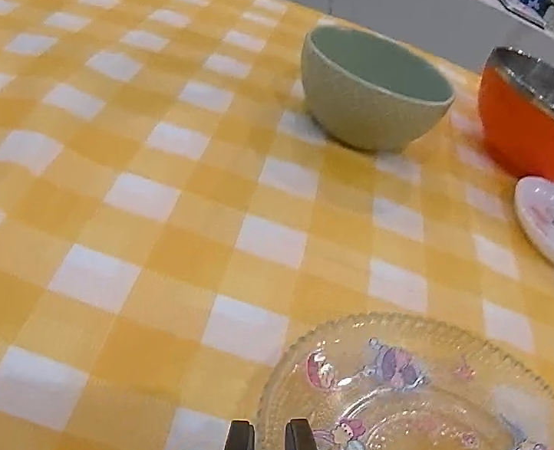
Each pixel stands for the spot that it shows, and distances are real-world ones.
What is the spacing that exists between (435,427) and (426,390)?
0.014 m

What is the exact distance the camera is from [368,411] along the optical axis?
0.178 metres

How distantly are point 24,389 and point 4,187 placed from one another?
101 mm

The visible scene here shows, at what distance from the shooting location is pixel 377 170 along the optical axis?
0.325 m

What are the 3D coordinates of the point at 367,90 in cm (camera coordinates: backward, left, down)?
(-28.7, -4.6, -7.0)

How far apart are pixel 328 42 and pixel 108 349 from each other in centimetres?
23.8

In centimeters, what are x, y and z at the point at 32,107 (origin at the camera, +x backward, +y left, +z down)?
(-27.5, 12.6, -6.4)

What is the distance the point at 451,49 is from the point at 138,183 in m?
1.507

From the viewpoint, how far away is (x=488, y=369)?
19.7 centimetres

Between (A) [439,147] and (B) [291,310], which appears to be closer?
(B) [291,310]

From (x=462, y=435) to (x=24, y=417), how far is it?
0.474ft

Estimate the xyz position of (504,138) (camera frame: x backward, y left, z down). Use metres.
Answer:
(-0.366, -0.153, -0.062)

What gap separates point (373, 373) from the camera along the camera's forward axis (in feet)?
0.617

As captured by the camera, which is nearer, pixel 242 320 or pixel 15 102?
pixel 242 320

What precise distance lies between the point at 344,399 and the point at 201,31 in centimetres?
31.2

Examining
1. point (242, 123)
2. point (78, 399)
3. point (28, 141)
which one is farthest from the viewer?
point (242, 123)

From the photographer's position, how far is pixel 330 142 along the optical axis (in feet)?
1.086

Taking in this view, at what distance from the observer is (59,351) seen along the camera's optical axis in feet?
0.577

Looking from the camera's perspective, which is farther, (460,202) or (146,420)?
(460,202)

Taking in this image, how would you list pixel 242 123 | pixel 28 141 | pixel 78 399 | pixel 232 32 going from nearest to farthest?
pixel 78 399 < pixel 28 141 < pixel 242 123 < pixel 232 32

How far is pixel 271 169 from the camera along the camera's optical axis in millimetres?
291

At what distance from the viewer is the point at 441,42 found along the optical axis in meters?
1.553

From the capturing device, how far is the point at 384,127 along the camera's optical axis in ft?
1.004
